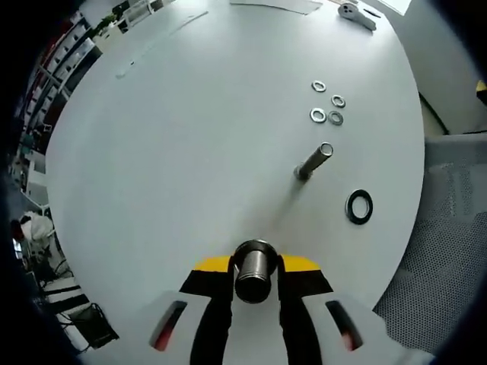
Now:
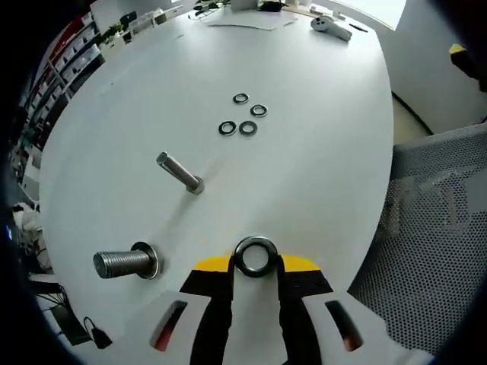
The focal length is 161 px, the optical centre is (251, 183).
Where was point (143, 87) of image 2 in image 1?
[187, 65]
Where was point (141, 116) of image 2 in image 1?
[202, 95]
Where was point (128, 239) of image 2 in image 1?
[221, 239]
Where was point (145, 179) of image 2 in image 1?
[237, 166]
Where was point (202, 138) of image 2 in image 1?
[296, 124]
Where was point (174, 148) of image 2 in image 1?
[268, 132]
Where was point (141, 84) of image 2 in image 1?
[182, 61]
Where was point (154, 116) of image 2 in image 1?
[224, 96]
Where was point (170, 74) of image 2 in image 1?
[220, 52]
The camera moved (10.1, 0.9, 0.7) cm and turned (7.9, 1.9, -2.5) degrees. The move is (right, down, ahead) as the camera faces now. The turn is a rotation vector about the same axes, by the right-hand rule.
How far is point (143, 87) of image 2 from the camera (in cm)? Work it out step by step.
In image 1: (187, 65)
Lens distortion: too large to triangulate
Depth by eye ≈ 21.1 cm
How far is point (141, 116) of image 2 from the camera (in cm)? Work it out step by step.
In image 1: (202, 95)
Lens distortion: too large to triangulate
Depth by eye ≈ 18.4 cm
